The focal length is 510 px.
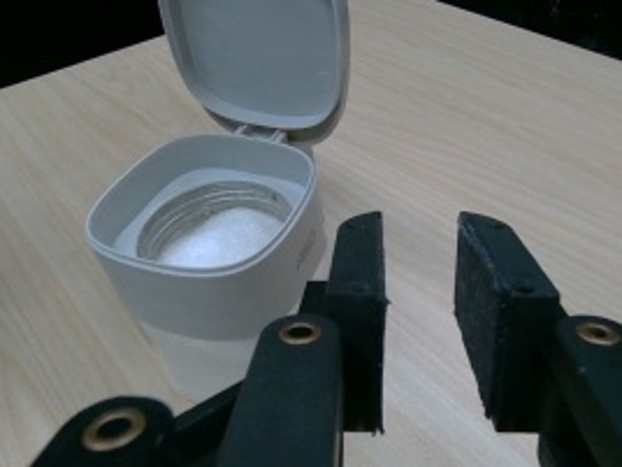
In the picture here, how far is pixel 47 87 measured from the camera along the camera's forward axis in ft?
1.613

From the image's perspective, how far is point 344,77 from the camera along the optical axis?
198 mm

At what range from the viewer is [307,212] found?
0.605ft

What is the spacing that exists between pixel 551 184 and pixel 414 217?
10.2 cm

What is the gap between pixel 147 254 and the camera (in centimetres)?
20.5

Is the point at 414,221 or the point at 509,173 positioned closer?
the point at 414,221

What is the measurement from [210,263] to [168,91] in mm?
314

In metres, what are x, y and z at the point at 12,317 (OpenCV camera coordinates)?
(-0.159, 0.045, 0.296)

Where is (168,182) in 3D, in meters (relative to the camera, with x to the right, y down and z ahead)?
(-0.059, -0.021, 0.220)

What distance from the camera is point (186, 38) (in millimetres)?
214

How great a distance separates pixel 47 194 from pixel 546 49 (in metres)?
0.453

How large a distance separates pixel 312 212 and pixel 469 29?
1.397ft

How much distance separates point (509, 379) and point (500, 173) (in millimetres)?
296

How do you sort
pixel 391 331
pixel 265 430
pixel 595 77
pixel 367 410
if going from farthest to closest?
pixel 595 77, pixel 391 331, pixel 367 410, pixel 265 430

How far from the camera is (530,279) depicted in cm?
7.2

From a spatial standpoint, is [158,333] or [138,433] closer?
[138,433]

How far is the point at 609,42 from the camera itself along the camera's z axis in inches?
60.64

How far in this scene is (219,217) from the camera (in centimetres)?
22.0

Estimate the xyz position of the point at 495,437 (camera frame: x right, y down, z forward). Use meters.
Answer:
(0.081, 0.090, 0.215)

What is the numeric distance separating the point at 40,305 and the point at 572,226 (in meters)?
0.315

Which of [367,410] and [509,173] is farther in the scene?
[509,173]

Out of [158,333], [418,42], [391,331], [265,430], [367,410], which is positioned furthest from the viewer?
[418,42]

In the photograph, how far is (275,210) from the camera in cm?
21.7
